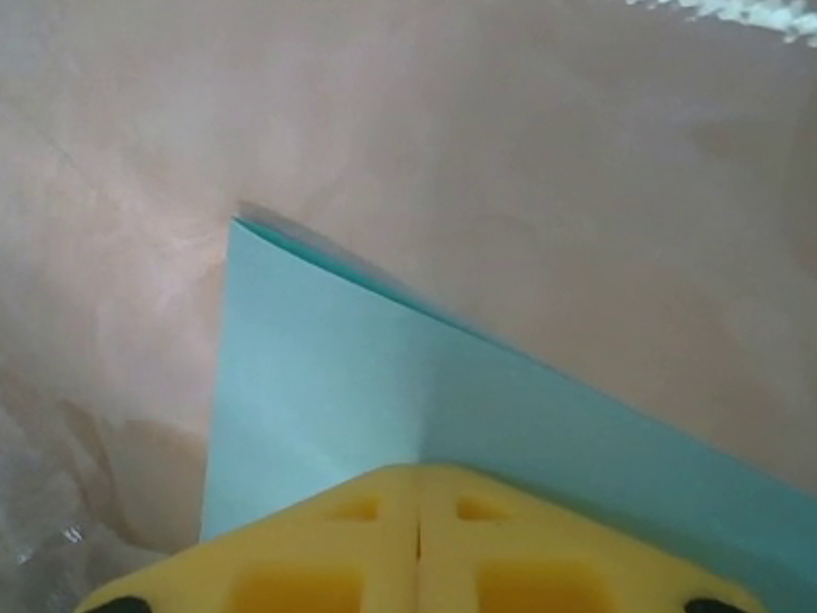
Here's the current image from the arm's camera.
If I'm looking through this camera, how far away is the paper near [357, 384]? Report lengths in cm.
9.6 cm.
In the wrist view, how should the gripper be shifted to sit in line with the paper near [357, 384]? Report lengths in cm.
0.8 cm left, 1.1 cm up.
